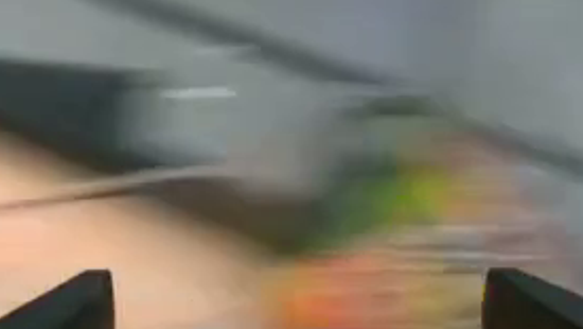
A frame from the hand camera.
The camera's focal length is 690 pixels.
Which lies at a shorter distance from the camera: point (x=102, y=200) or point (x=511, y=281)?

point (x=511, y=281)

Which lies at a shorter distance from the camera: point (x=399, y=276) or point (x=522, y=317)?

point (x=522, y=317)

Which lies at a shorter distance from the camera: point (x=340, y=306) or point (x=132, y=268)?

point (x=340, y=306)

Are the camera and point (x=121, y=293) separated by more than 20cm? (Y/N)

Y

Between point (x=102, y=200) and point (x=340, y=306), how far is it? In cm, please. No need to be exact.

12cm

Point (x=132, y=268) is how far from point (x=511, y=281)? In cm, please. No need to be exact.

20cm

